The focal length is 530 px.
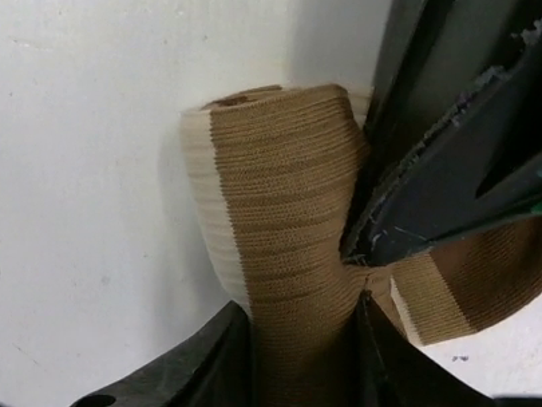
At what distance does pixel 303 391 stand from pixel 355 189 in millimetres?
51

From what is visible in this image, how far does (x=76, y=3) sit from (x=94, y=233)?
58 millimetres

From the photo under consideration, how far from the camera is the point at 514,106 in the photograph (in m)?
0.087

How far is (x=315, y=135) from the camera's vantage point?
116mm

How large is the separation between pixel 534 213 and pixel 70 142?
115 mm

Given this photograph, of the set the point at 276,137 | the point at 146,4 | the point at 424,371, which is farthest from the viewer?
the point at 146,4

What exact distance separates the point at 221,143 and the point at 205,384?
0.170ft

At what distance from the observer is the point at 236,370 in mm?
98

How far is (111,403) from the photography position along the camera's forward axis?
75 millimetres

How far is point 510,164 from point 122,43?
3.80 inches

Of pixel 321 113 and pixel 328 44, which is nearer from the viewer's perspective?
pixel 321 113

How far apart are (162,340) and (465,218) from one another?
9.8cm

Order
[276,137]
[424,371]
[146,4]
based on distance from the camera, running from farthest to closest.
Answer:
[146,4], [276,137], [424,371]

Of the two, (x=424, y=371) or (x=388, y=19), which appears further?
(x=388, y=19)

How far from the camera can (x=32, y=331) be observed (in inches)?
6.12

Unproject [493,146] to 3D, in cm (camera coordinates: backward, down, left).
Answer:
(-9.7, -1.1, -4.2)

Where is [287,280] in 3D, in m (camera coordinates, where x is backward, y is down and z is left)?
(-0.121, 0.018, -0.004)

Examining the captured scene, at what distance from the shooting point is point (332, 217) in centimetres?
12.0

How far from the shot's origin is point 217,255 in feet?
0.410

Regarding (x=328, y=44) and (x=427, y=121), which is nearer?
(x=427, y=121)

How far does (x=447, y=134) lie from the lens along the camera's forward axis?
0.091 m

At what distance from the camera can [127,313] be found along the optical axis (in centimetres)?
15.8

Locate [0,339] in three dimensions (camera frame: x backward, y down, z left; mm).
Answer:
(-155, 39, 77)
